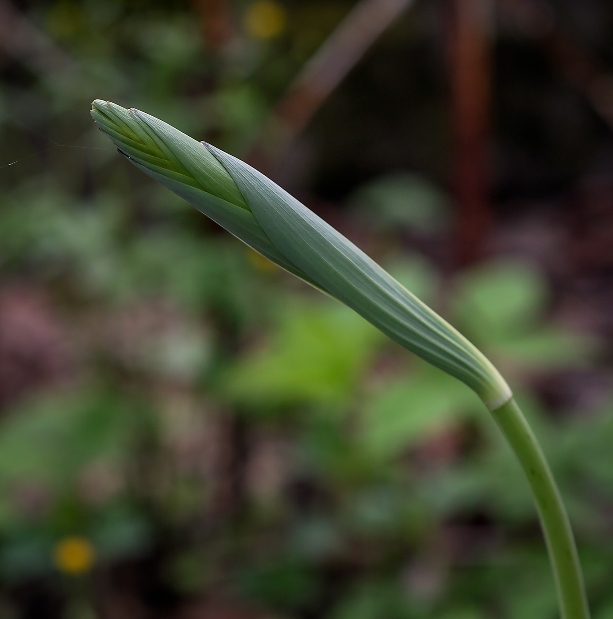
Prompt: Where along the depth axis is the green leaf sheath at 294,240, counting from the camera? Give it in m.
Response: 0.171 m

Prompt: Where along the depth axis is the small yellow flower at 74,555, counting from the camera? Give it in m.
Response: 0.391 m

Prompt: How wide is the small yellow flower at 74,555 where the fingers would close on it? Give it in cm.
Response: 1.7 cm

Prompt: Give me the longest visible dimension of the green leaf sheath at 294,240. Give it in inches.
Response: 3.6 in

